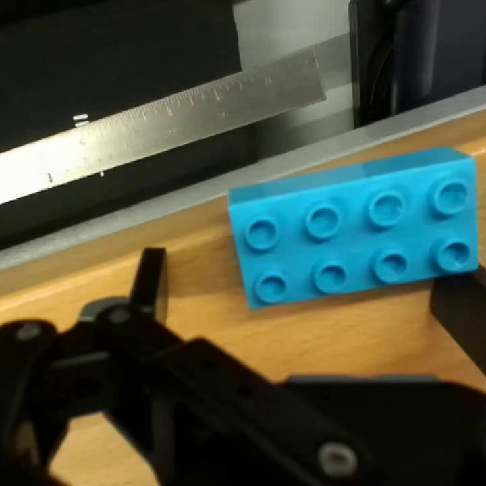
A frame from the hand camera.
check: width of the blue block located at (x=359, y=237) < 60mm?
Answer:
yes
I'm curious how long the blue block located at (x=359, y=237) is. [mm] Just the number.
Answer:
64
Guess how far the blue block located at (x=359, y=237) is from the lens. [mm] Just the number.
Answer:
134
